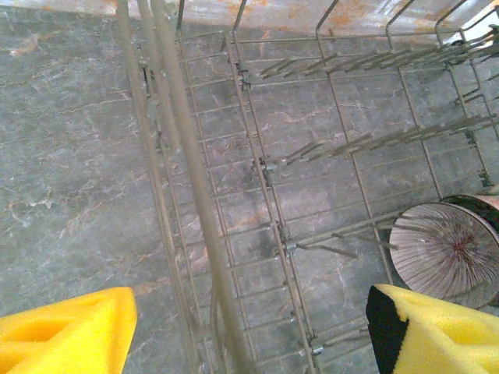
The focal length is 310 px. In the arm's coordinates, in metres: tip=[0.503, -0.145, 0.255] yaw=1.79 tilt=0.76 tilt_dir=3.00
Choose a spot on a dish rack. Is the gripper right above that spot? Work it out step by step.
Dish rack: at (314, 136)
Going straight down, the gripper lands at: (179, 276)
Offset right in the image ~ 0.162 m
Offset up in the image ~ 0.169 m
Image right, in the arm's axes = (cos(yaw), sin(yaw)) = (cos(1.79), sin(1.79)) = (-0.217, 0.976)
Image up, in the arm's axes = (-sin(yaw), cos(yaw)) = (-0.976, -0.217)
Move = offset right * image right + offset up * image up = 0.162 * (-0.217, 0.976) + 0.169 * (-0.976, -0.217) = (-0.200, 0.121) m
Target = tip + move = (0.503, -0.145) + (-0.200, 0.121) = (0.303, -0.024) m
Length of the move = sqrt((-0.200)**2 + 0.121**2) = 0.234 m
Lined up (within 0.02 m)? 0.234 >= 0.02, so no
